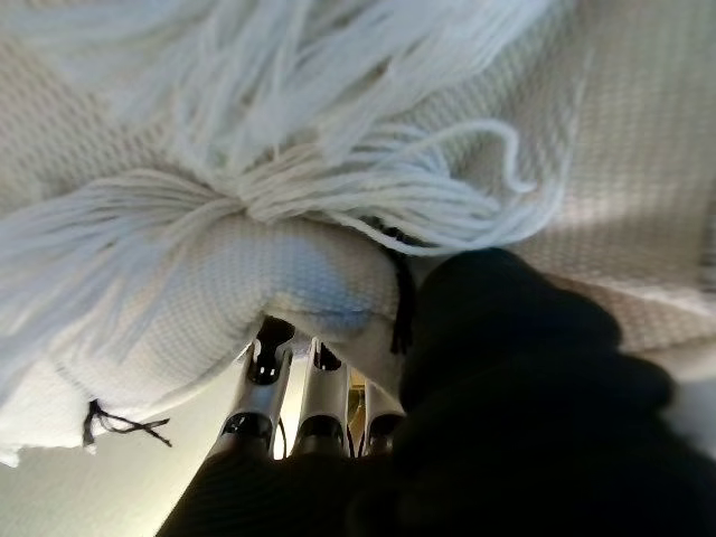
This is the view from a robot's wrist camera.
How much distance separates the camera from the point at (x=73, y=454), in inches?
26
